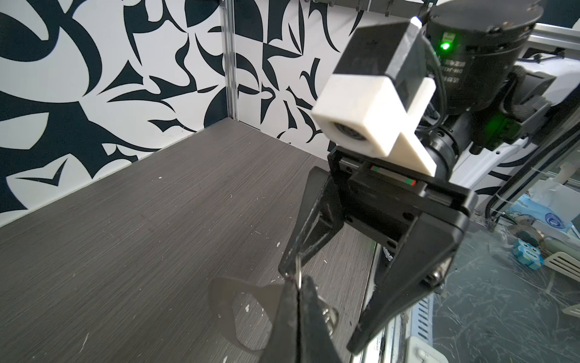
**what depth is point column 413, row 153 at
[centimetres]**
Roughly 10.8 cm from the viewpoint.

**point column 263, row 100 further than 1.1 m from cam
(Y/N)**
N.

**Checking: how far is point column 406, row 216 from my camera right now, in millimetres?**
Around 128 mm.

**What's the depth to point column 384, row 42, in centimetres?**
Roughly 8.0 cm.

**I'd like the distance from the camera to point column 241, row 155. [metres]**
Around 0.710 m.

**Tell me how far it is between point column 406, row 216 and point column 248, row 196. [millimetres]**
Roughly 494 mm.

